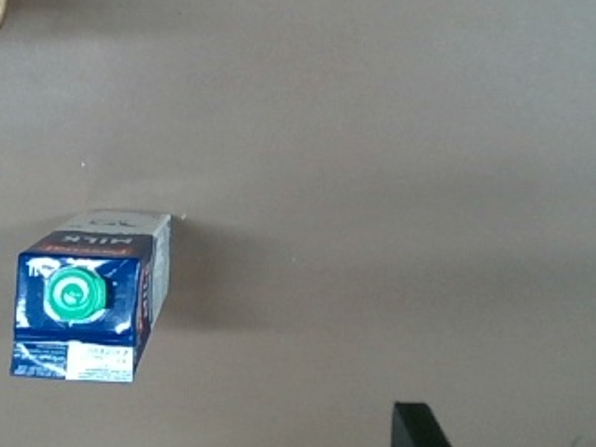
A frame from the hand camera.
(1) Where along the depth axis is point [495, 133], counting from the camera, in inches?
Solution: 24.4 in.
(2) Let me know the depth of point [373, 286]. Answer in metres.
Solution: 0.629 m.
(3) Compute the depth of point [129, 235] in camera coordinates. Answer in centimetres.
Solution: 48.9 cm.
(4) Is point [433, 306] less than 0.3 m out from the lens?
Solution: No.
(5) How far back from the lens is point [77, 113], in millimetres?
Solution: 579 mm.
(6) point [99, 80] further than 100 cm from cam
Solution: No.
